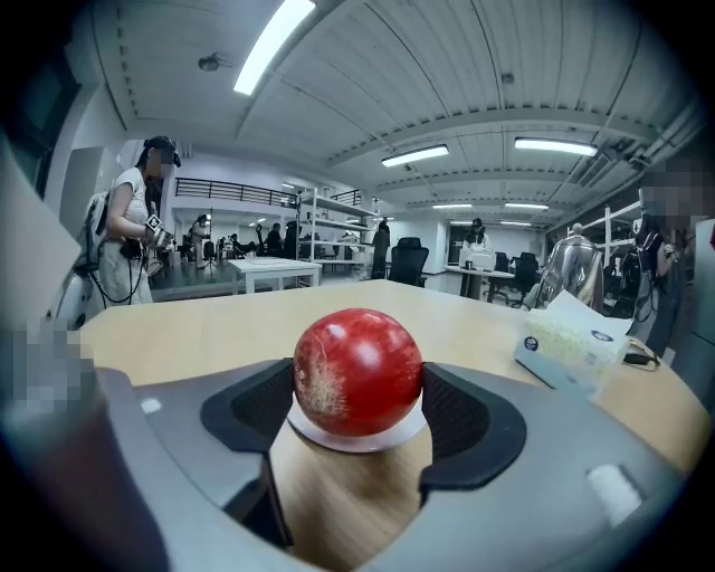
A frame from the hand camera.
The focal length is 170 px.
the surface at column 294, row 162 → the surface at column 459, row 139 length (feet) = 10.1
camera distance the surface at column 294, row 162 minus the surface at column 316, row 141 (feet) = 1.4
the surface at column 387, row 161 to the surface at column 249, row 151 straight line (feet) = 8.3
